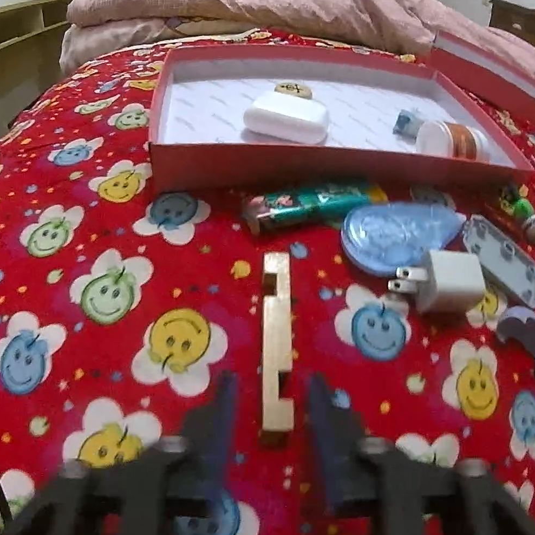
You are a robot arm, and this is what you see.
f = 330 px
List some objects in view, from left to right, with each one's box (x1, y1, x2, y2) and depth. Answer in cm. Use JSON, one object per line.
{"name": "red cardboard box", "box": [149, 44, 533, 192], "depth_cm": 20.0}
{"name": "green tube", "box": [243, 181, 388, 235], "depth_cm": 16.2}
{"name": "wooden block", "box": [262, 252, 294, 441], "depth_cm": 11.3}
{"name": "blue correction tape", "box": [341, 202, 465, 277], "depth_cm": 15.8}
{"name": "white power adapter", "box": [388, 250, 486, 313], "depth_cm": 13.3}
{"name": "white plastic bottle", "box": [416, 121, 490, 162], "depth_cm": 17.9}

